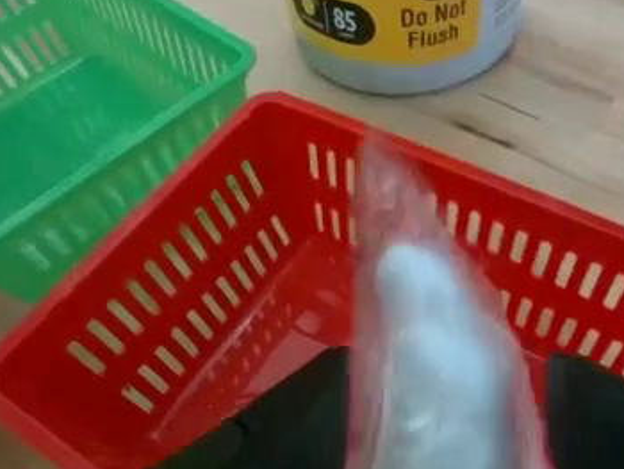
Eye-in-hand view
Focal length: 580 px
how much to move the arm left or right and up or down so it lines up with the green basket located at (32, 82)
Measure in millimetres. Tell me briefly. 180 millimetres to the left and 43 millimetres up should do it.
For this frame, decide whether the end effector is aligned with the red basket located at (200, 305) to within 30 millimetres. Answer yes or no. no
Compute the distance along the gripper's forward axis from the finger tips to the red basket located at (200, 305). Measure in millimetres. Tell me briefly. Something like 71 millimetres.
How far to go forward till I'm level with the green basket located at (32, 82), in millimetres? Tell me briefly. The green basket located at (32, 82) is 187 millimetres ahead.
